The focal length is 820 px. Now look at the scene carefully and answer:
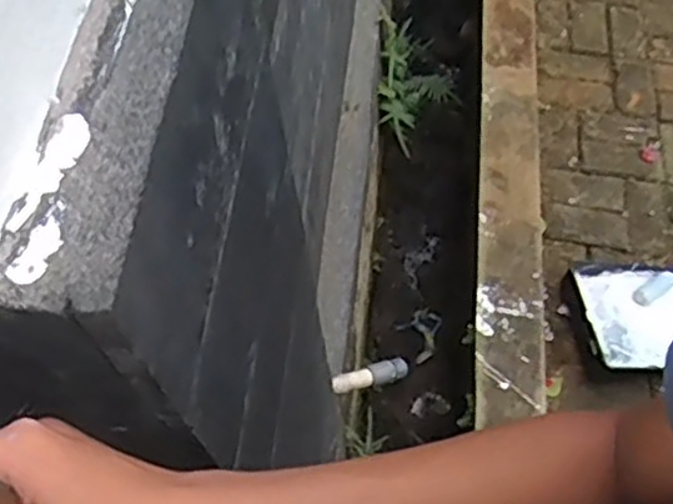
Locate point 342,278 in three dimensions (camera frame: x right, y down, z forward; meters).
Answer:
(0.014, 0.059, 1.795)

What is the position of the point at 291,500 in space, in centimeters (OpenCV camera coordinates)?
(-2.0, 11.2, 36.9)

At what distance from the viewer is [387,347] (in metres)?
2.300

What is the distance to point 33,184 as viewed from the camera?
38.0 centimetres

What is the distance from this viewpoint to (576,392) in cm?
171.4

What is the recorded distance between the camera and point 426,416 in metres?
2.187

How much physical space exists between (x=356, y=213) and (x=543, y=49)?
0.797 m

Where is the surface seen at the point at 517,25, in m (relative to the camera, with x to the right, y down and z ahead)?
(0.474, -0.593, 2.150)

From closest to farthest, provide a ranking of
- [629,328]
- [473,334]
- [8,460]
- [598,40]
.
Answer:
[8,460] < [473,334] < [629,328] < [598,40]

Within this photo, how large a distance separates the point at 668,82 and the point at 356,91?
90.8cm

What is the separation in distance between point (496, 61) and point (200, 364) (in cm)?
170.5

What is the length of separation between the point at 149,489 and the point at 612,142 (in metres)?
1.983

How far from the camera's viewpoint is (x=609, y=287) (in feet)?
6.066

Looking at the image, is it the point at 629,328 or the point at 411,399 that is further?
the point at 411,399

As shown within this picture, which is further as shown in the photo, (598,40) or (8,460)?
(598,40)

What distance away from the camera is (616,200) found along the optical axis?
6.676 ft

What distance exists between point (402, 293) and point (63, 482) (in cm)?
205.3

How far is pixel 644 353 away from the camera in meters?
1.796

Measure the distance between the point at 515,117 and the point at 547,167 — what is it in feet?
0.696

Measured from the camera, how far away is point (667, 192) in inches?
81.61

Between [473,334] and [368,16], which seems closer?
[473,334]

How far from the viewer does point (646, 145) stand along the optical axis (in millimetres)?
2147

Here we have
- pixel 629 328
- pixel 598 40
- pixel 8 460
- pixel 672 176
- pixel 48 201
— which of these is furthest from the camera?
pixel 598 40
